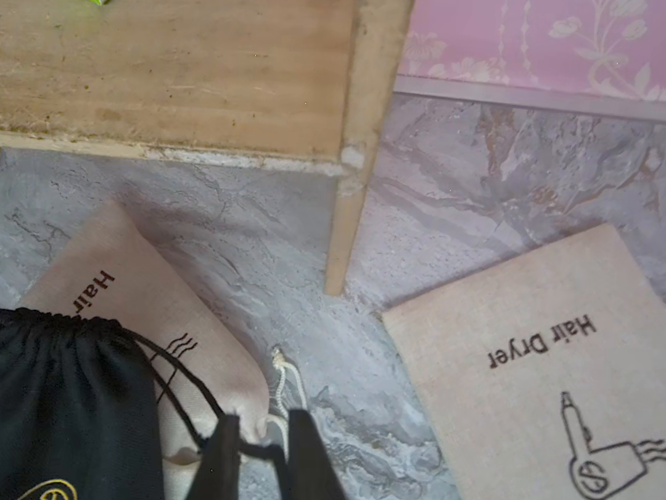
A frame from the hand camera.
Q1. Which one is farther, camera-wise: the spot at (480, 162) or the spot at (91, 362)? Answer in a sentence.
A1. Comparing the spot at (480, 162) with the spot at (91, 362), the object at greater depth is the spot at (480, 162).

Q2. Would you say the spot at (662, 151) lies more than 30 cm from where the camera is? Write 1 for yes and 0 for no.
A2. 1

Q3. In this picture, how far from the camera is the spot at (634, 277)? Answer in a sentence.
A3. The z-distance from the camera to the spot at (634, 277) is 39.1 cm.

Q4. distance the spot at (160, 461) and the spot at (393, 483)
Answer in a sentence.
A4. The straight-line distance between the spot at (160, 461) and the spot at (393, 483) is 17.4 cm.

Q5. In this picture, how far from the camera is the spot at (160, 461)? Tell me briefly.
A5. The spot at (160, 461) sits 24.6 cm from the camera.

